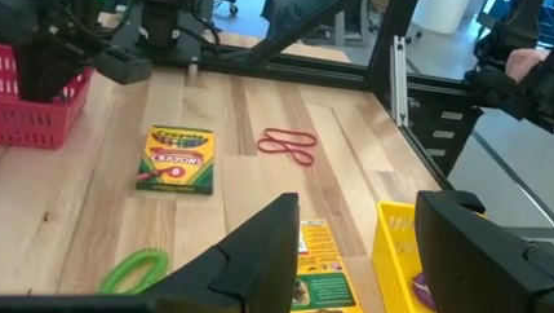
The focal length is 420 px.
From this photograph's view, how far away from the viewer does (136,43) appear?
2.065 ft

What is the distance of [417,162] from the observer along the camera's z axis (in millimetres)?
560

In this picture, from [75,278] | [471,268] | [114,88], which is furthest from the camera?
[114,88]

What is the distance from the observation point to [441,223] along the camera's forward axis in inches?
3.39

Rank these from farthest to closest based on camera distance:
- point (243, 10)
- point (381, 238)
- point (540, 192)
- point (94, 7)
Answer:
point (243, 10) > point (540, 192) > point (94, 7) > point (381, 238)

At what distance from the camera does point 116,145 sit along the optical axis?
1.526 ft

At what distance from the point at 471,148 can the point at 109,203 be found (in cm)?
257.1

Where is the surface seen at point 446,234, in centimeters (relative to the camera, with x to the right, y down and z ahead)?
(3.5, 1.6, 8.3)

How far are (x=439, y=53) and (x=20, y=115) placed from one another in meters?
3.689

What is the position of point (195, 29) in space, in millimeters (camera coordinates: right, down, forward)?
(-127, -202, 672)

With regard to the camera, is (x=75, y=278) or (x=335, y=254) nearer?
(x=75, y=278)

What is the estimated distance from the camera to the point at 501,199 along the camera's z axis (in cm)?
212.9

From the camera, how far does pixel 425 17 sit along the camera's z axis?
3.959 m

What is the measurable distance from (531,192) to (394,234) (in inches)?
89.26

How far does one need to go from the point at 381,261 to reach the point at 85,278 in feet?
0.760

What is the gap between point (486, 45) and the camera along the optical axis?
73.5 cm

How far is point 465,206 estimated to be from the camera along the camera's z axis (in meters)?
0.477

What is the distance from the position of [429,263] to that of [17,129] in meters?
0.431

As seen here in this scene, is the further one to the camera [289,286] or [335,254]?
[335,254]

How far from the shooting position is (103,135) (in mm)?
476

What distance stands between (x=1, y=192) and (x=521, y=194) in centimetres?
242.7

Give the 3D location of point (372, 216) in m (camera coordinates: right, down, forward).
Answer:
(0.104, 0.065, 0.448)

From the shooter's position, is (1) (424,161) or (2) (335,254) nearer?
(2) (335,254)
